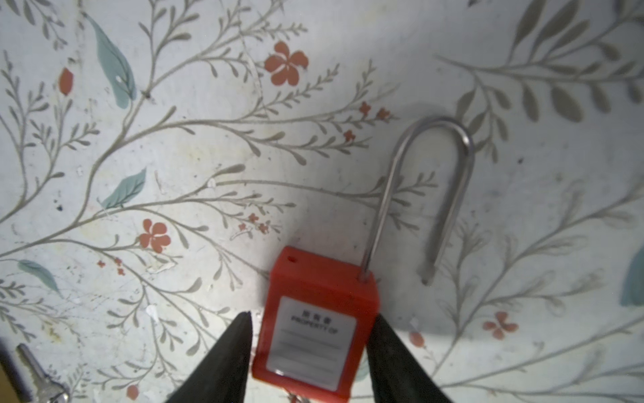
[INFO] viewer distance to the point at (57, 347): 0.13 m
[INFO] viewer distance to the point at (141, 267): 0.11 m
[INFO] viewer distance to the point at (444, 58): 0.07 m
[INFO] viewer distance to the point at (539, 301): 0.09 m
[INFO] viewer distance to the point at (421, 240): 0.09 m
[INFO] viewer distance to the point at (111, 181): 0.10 m
